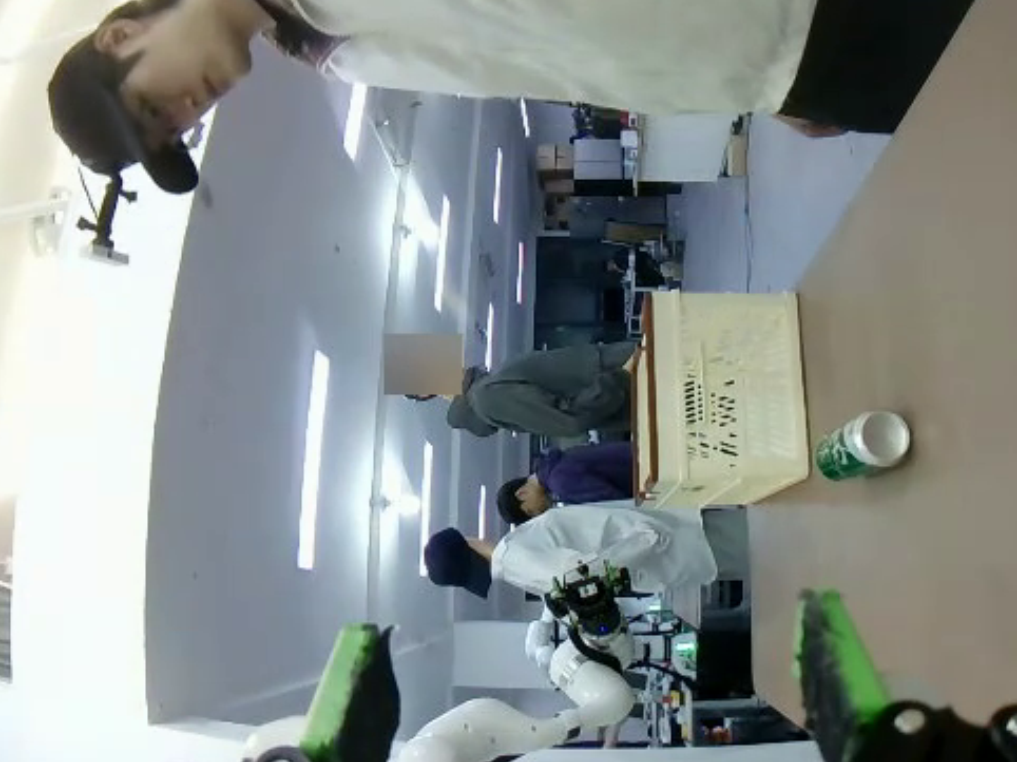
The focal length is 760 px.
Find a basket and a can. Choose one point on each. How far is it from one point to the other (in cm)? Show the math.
Basket: at (722, 442), depth ≈ 94.3 cm
Can: at (868, 446), depth ≈ 62.7 cm
Difference in the image plane ≈ 7.9 cm
Depth difference = 94.3 - 62.7 = 31.6 cm
Total distance = √(difference in the image plane² + depth difference²) = √(7.9² + 31.6²) = 32.6 cm
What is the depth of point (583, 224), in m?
6.027
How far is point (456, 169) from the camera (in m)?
5.513
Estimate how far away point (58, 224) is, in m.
2.320
